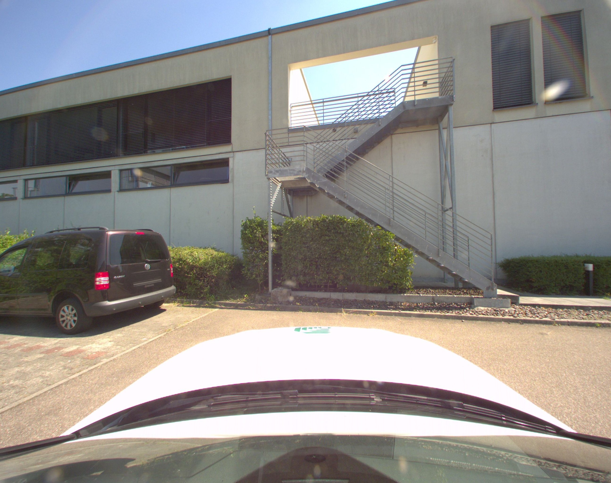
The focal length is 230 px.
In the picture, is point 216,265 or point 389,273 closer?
point 389,273

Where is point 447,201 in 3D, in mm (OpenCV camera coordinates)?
(4288, -1197, 7096)

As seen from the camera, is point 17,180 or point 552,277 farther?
point 17,180

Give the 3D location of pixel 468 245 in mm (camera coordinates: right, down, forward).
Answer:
(4162, 133, 6004)

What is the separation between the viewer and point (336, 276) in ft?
18.9

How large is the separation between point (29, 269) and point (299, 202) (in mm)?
6519

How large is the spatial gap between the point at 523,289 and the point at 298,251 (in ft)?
19.1

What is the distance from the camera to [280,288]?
5.86m

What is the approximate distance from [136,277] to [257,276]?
8.63ft

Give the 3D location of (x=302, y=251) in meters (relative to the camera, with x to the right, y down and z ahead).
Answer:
(-0.19, 0.27, 5.76)

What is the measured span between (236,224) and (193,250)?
8.24 feet

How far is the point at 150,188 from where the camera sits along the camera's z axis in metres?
9.56

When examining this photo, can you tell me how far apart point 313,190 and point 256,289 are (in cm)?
381

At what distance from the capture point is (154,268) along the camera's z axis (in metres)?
4.82

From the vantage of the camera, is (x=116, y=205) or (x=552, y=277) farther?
(x=116, y=205)

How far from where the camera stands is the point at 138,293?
14.6 ft

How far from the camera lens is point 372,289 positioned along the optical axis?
5958 mm

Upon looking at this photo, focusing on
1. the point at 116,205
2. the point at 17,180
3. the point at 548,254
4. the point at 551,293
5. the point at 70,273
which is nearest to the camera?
the point at 70,273

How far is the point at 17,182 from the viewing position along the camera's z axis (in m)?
11.5

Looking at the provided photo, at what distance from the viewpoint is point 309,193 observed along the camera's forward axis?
8068 millimetres

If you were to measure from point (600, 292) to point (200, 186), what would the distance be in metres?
12.2

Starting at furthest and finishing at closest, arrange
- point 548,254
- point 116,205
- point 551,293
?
1. point 116,205
2. point 548,254
3. point 551,293

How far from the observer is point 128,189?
10.4 m
